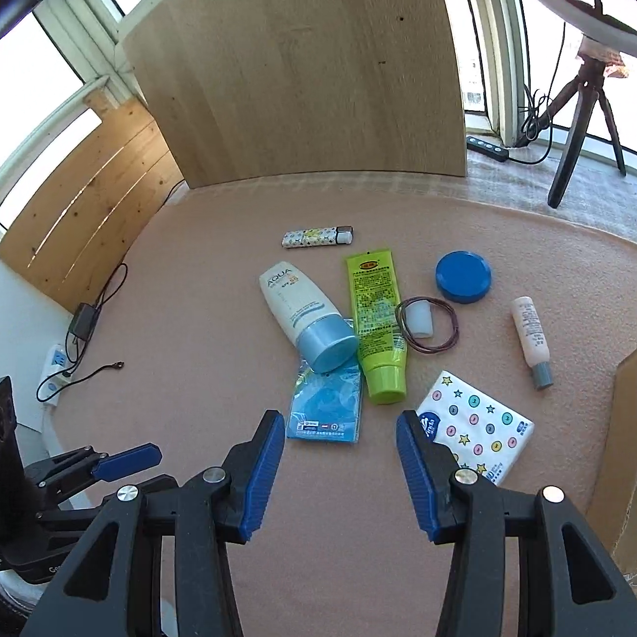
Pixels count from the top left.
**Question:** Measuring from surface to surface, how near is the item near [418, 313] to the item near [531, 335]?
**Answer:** 6.7 centimeters

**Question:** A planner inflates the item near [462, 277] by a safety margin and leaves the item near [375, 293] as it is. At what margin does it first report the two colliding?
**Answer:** 3.4 centimeters

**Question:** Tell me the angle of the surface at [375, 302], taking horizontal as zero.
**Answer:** 4°

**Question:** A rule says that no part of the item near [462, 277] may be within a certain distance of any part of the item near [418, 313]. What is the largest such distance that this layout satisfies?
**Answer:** 1.7 centimeters

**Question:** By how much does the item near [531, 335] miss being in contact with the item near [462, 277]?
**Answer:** 2.5 centimeters

